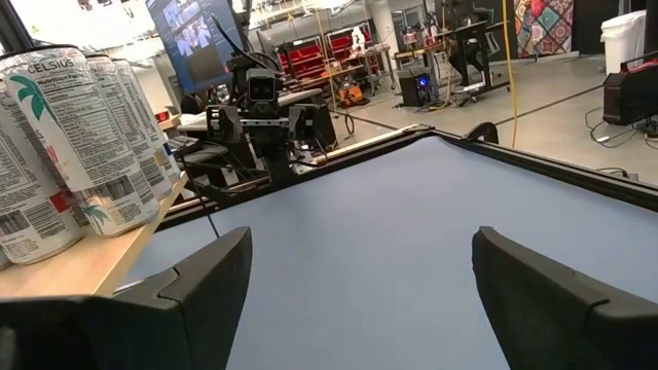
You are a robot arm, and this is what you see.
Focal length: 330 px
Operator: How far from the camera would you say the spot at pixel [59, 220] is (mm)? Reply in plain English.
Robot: The estimated depth of the spot at pixel [59, 220] from the camera is 295 millimetres.
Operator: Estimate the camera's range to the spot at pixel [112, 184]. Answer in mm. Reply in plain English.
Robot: The spot at pixel [112, 184] sits 275 millimetres from the camera.
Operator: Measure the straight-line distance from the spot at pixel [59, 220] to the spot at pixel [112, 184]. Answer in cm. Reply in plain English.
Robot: Straight-line distance, the spot at pixel [59, 220] to the spot at pixel [112, 184]: 7.2 centimetres.
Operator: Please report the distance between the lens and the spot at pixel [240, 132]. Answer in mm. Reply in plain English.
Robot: The spot at pixel [240, 132] appears at a camera distance of 546 millimetres.
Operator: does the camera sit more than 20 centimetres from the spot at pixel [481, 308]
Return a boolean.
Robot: True
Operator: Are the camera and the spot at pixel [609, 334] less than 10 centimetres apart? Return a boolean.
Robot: True
